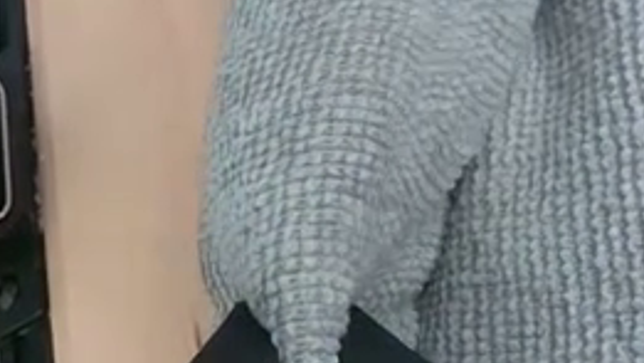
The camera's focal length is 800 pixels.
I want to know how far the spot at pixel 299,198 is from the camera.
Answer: Approximately 3.8 in
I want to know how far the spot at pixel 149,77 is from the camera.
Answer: Approximately 6.8 in
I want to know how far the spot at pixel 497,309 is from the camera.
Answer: Approximately 4.3 in
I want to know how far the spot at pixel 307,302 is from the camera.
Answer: Approximately 3.5 in
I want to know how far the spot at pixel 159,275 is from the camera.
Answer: Approximately 6.1 in
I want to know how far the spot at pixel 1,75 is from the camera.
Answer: Approximately 7.9 in
